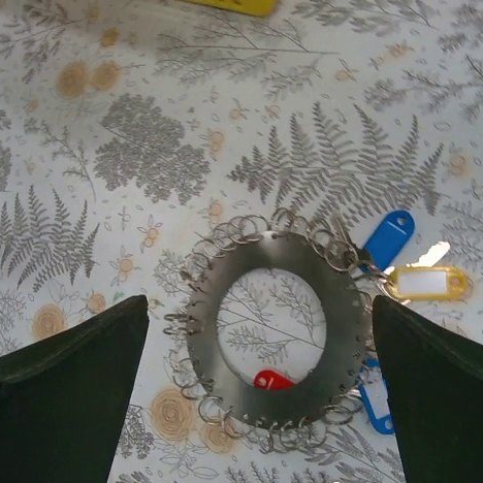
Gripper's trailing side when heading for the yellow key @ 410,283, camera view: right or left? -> left
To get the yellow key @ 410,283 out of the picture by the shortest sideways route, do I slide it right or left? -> right
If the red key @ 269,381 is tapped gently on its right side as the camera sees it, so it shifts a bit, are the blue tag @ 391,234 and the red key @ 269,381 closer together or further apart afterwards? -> further apart
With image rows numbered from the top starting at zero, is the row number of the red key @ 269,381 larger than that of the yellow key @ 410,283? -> yes
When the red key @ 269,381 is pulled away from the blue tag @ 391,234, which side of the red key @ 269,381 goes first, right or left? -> left
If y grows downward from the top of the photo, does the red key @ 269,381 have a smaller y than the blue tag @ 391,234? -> no
